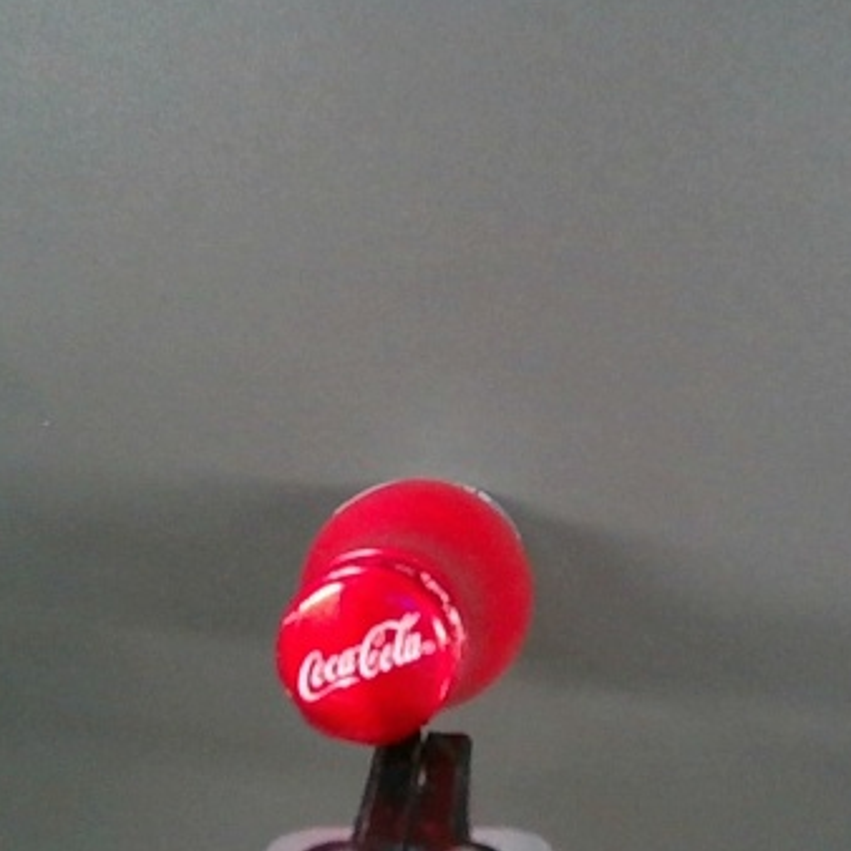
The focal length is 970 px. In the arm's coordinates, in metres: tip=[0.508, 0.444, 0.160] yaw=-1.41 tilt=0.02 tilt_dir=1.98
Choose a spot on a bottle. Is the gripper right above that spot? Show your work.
Bottle: at (406, 615)
Going straight down, the gripper lands at: (457, 545)
Offset right in the picture ≈ 0.001 m
Offset up in the picture ≈ 0.028 m (measured parallel to the ground, though from here the point appears below the landing spot)
Picture right, in the arm's axes = (cos(yaw), sin(yaw)) = (cos(-1.41), sin(-1.41)) = (0.160, -0.987)
Picture up, in the arm's axes = (-sin(yaw), cos(yaw)) = (0.987, 0.160)
Move = offset right × picture right + offset up × picture up = 0.001 × (0.160, -0.987) + 0.028 × (0.987, 0.160) = (0.028, 0.003) m
Target = tip + move = (0.508, 0.444) + (0.028, 0.003) = (0.536, 0.447) m
Length of the move = √(0.028² + 0.003²) = 0.028 m
Lined up (within 0.02 m)? 0.028 ≥ 0.02, so no
